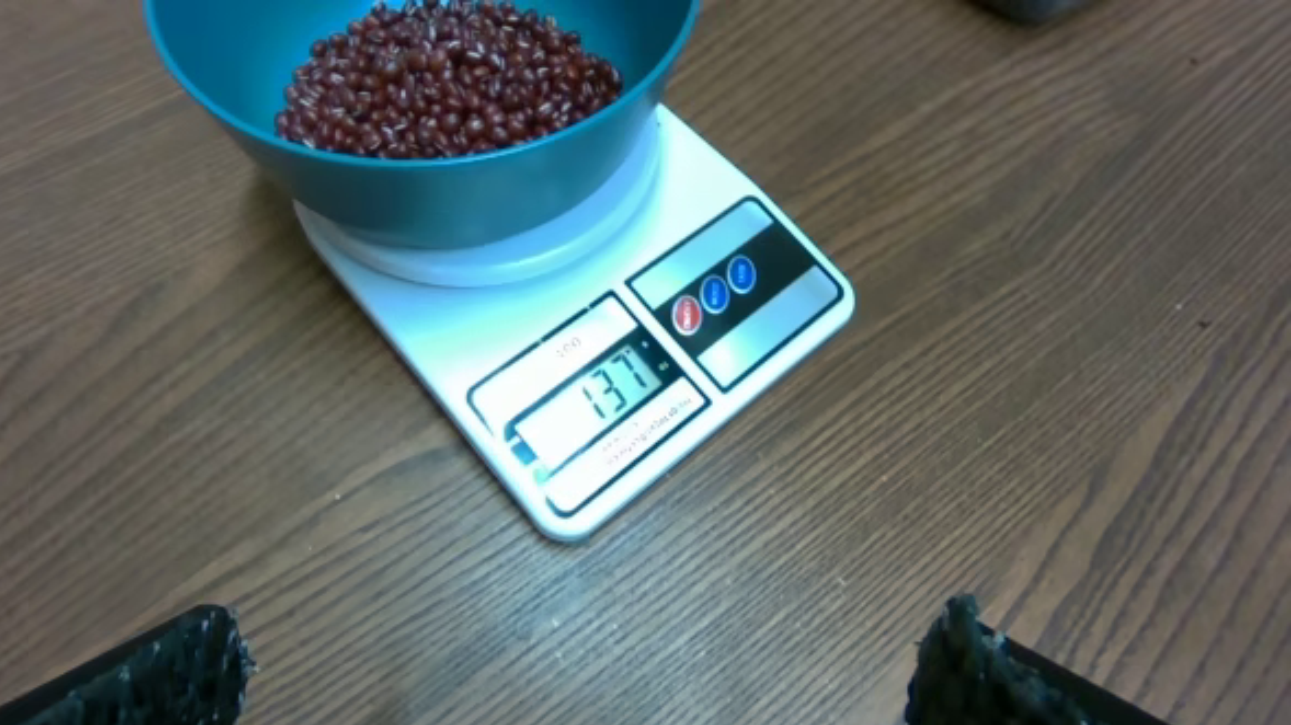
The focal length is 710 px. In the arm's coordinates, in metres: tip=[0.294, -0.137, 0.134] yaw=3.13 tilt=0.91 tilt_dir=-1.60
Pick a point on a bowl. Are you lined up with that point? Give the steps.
Bowl: pixel (421, 204)
Spot straight below the gripper: (576, 703)
Offset right in the image ~ -0.046 m
Offset up in the image ~ 0.123 m
Image right, in the arm's axes = (cos(yaw), sin(yaw)) = (cos(3.13), sin(3.13)) = (-1.000, 0.012)
Image up, in the arm's axes = (-sin(yaw), cos(yaw)) = (-0.012, -1.000)
Move = offset right * image right + offset up * image up = -0.046 * (-1.000, 0.012) + 0.123 * (-0.012, -1.000) = (0.045, -0.124) m
Target = tip + move = (0.294, -0.137) + (0.045, -0.124) = (0.339, -0.261) m
Distance to move = sqrt(0.045**2 + (-0.124)**2) = 0.132 m
Lined up (within 0.02 m)? 0.132 >= 0.02, so no
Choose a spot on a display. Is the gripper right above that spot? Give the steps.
Display: pixel (617, 384)
Spot straight below the gripper: (576, 703)
Offset right in the image ~ 0.012 m
Offset up in the image ~ 0.102 m
Image right, in the arm's axes = (cos(yaw), sin(yaw)) = (cos(3.13), sin(3.13)) = (-1.000, 0.012)
Image up, in the arm's axes = (-sin(yaw), cos(yaw)) = (-0.012, -1.000)
Move = offset right * image right + offset up * image up = 0.012 * (-1.000, 0.012) + 0.102 * (-0.012, -1.000) = (-0.013, -0.102) m
Target = tip + move = (0.294, -0.137) + (-0.013, -0.102) = (0.281, -0.239) m
Distance to move = sqrt((-0.013)**2 + (-0.102)**2) = 0.103 m
Lined up (within 0.02 m)? 0.103 >= 0.02, so no
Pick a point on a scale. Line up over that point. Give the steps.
Scale: pixel (592, 336)
Spot straight below the gripper: (576, 703)
Offset right in the image ~ 0.004 m
Offset up in the image ~ 0.119 m
Image right, in the arm's axes = (cos(yaw), sin(yaw)) = (cos(3.13), sin(3.13)) = (-1.000, 0.012)
Image up, in the arm's axes = (-sin(yaw), cos(yaw)) = (-0.012, -1.000)
Move = offset right * image right + offset up * image up = 0.004 * (-1.000, 0.012) + 0.119 * (-0.012, -1.000) = (-0.005, -0.119) m
Target = tip + move = (0.294, -0.137) + (-0.005, -0.119) = (0.289, -0.256) m
Distance to move = sqrt((-0.005)**2 + (-0.119)**2) = 0.119 m
Lined up to begin with (within 0.02 m)? 0.119 >= 0.02, so no
